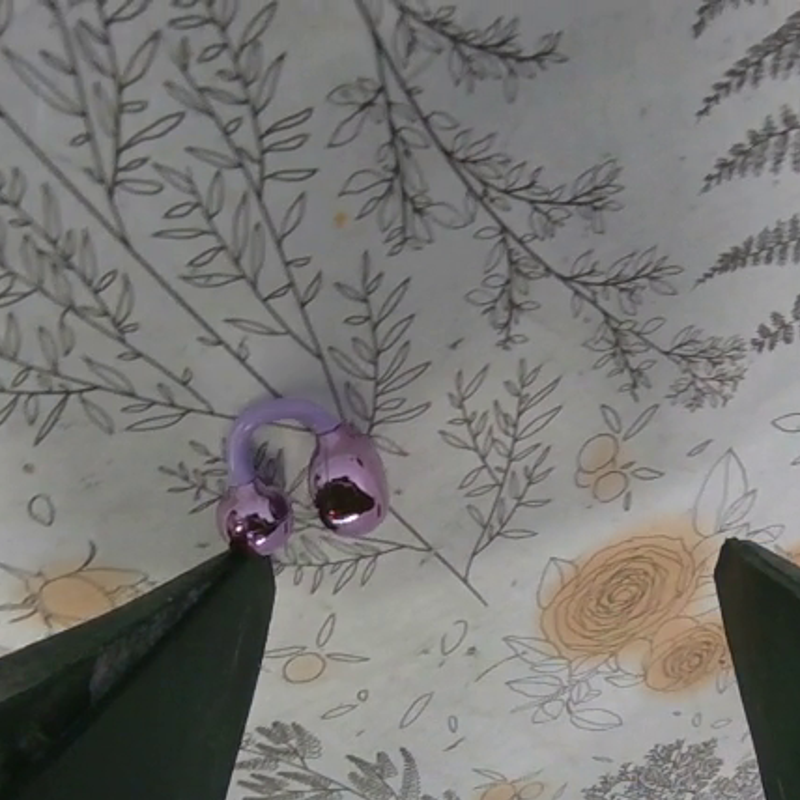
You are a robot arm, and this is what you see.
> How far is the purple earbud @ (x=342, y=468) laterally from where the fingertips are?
Left by 25 mm
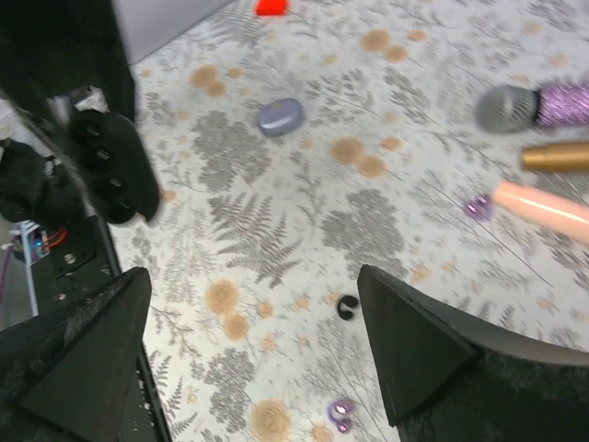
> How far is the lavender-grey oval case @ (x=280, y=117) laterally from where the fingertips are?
Right by 32 mm
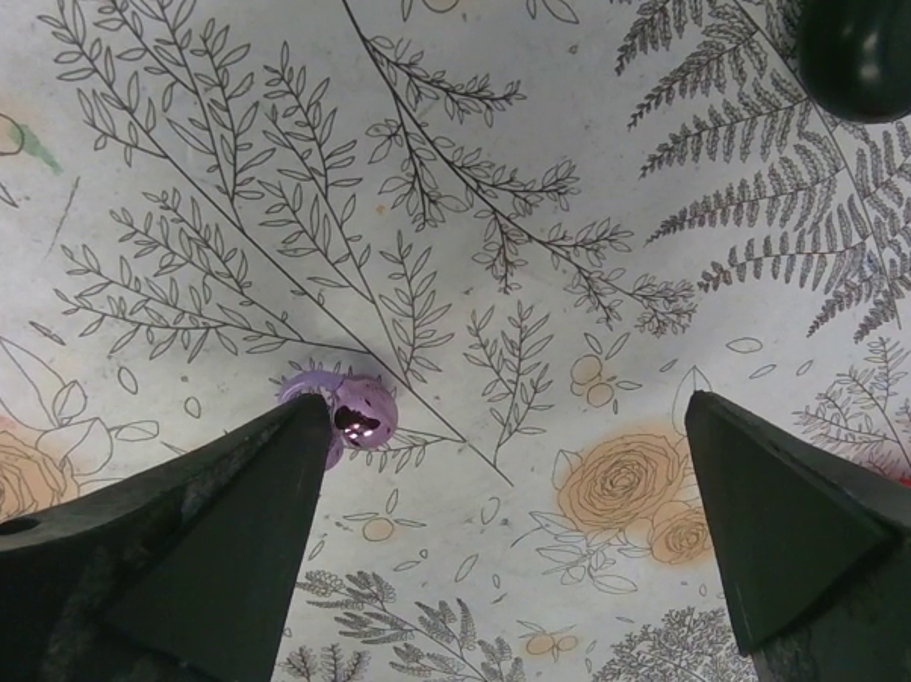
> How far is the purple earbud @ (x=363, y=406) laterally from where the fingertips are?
Left by 35 mm
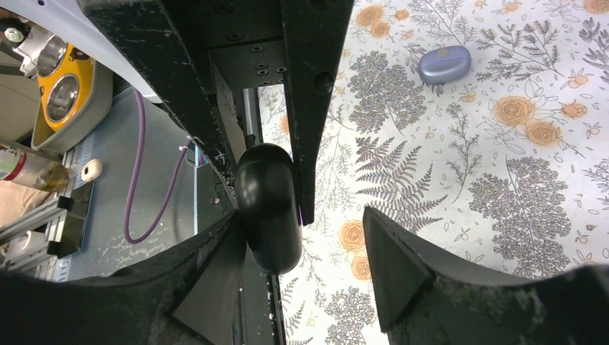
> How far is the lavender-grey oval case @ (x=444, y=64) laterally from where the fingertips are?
Right by 175 mm
